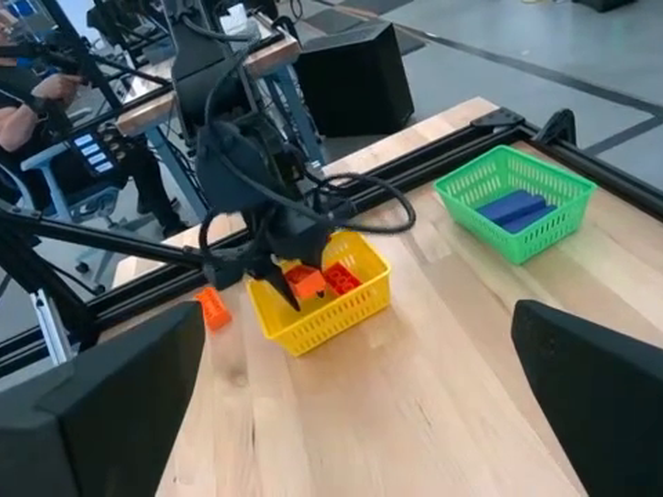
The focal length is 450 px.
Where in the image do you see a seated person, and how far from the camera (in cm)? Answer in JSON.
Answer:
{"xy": [0, 97], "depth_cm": 174.1}

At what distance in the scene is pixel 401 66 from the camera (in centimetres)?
264.8

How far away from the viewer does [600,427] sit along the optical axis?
8.0 centimetres

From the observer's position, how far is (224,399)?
0.498 meters

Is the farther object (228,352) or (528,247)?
(228,352)

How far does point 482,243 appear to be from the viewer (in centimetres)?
54.3

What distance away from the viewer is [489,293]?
0.482m

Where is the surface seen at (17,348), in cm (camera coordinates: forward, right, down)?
(70.1, -50.1, 16.0)

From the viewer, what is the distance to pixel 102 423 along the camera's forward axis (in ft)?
0.217

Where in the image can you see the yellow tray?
[319, 309]

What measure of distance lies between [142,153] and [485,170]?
173.9 centimetres

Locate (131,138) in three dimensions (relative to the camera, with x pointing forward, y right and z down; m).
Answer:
(1.883, -0.849, -0.468)

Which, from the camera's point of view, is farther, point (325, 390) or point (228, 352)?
point (228, 352)

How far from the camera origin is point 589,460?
3.30 inches

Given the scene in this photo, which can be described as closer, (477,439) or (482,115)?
(477,439)

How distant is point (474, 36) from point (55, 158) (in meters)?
3.169

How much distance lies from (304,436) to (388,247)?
268mm

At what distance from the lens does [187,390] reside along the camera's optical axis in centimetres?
9.5

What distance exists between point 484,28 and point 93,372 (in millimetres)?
4216
